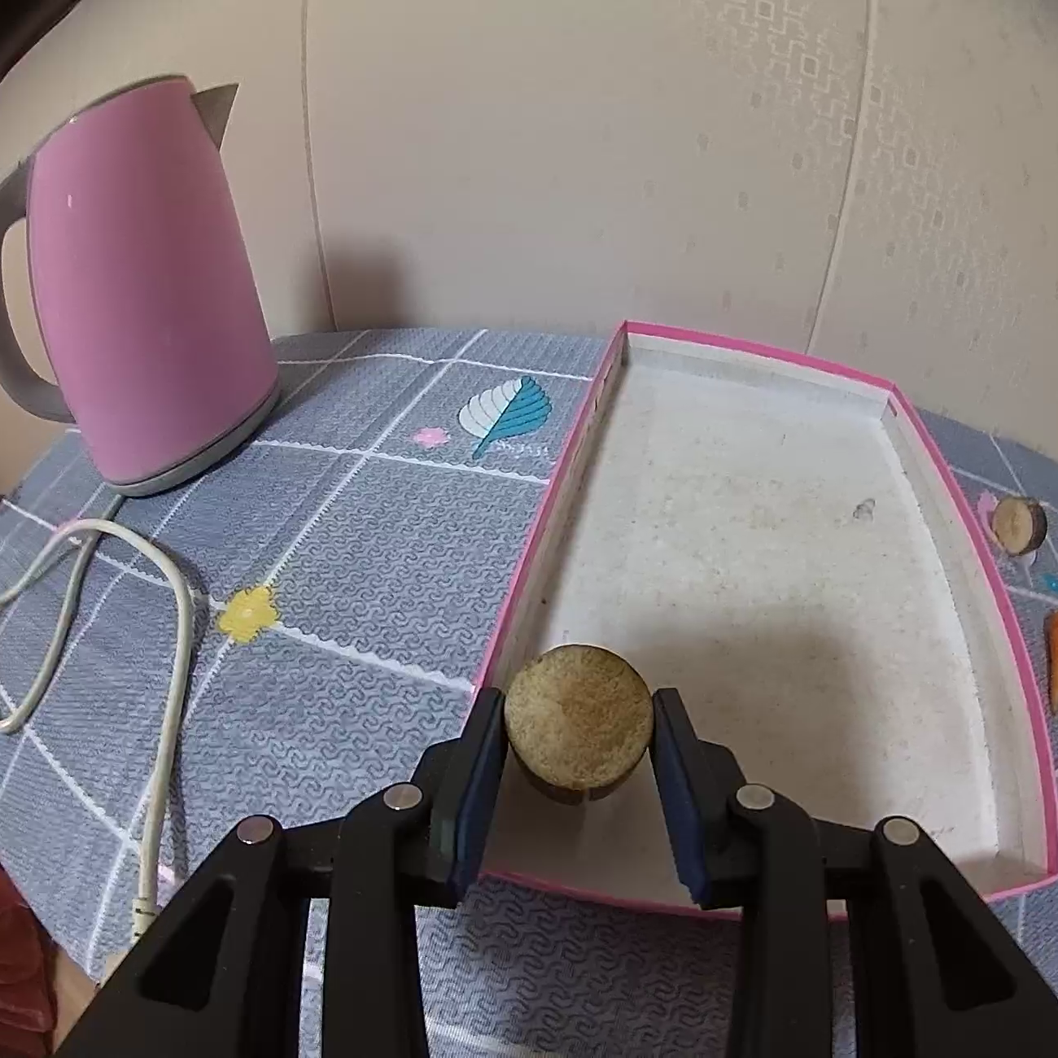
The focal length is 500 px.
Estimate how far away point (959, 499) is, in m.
0.19
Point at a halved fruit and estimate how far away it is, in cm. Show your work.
Location: (580, 729)
Edge pixels: (519, 764), (639, 674)
Size in the image = √((639 - 519)² + (764 - 674)²) = 150 px
True size ≈ 3.3 cm
Distance = focal length × true size / size in the image = 500 × 3.3 / 150 = 11.0 cm
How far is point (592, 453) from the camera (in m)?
0.23
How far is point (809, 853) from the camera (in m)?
0.06
